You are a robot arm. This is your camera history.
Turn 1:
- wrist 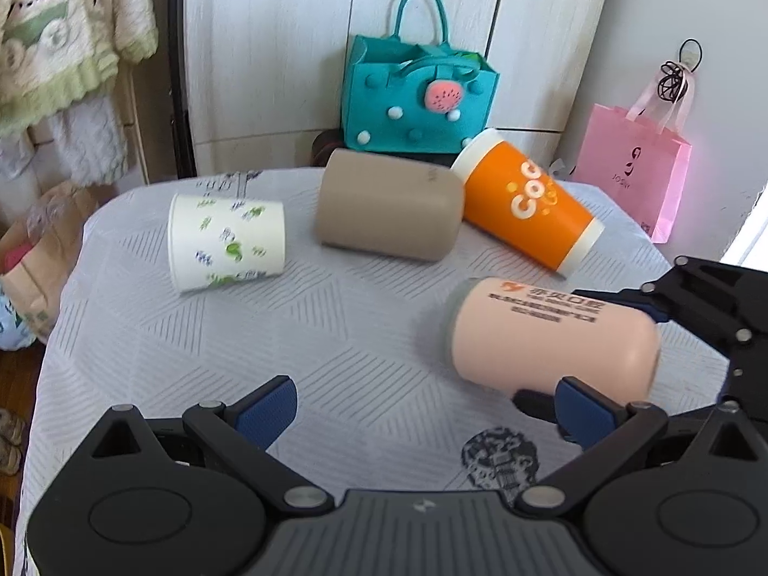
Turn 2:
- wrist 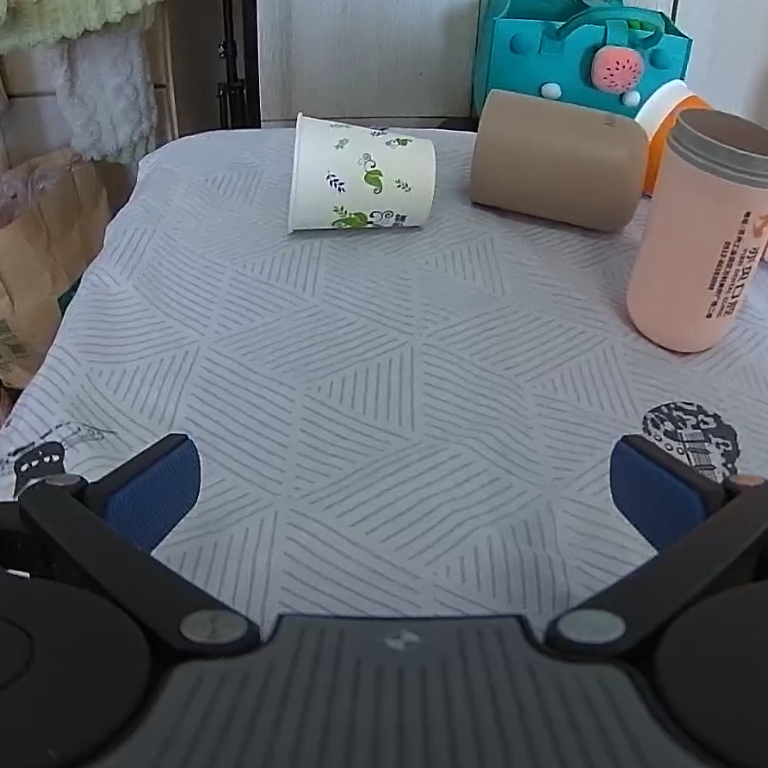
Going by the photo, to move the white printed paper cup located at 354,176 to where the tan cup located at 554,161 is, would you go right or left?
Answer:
right
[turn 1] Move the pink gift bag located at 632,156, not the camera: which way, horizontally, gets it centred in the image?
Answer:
left
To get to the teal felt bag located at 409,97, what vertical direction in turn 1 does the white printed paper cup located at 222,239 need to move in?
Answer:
up
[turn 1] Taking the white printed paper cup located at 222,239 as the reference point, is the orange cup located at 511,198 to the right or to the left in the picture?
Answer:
right
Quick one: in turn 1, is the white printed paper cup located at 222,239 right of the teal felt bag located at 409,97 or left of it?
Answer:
left
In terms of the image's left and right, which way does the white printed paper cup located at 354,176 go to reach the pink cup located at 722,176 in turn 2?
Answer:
right
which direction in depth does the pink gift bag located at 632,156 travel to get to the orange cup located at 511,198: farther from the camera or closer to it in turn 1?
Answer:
closer
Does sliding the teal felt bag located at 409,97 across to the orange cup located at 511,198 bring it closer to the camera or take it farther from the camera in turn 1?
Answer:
closer
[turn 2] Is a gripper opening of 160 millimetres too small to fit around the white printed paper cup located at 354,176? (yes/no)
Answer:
No.
